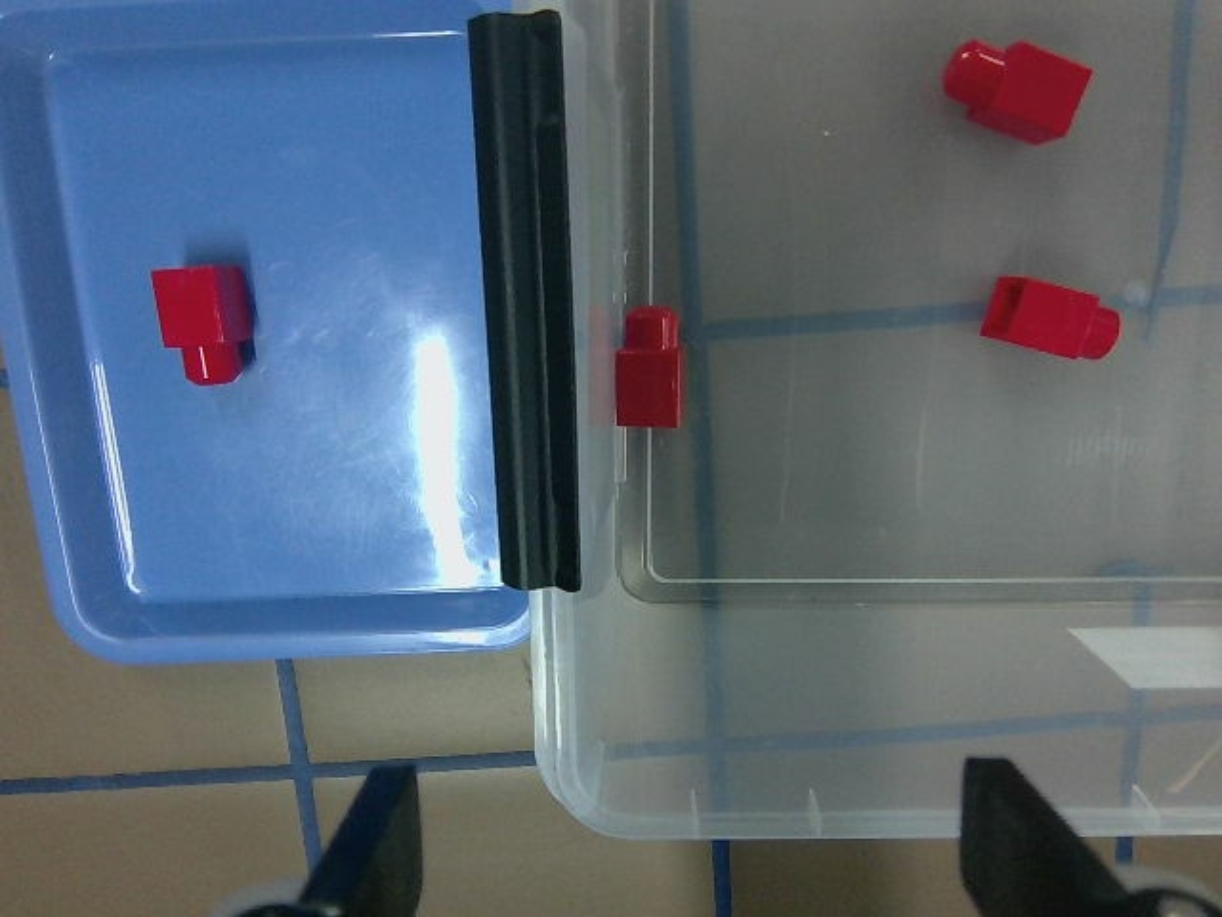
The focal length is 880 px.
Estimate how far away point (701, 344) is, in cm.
45.7
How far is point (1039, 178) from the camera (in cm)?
43.8
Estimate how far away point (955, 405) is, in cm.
46.3
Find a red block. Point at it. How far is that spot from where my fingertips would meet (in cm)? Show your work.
Where the fingertips would meet: at (684, 778), depth ≈ 16.0 cm
Red block: at (1024, 90), depth ≈ 39.8 cm
Forward = object depth − fingertip depth = 39.8 − 16.0 = 23.8 cm
Right of the fingertips ≈ 17.1 cm
Down from the fingertips ≈ -22.4 cm
Total distance = √(forward² + right² + down²) = √(23.8² + 17.1² + (-22.4)²) = 36.9 cm
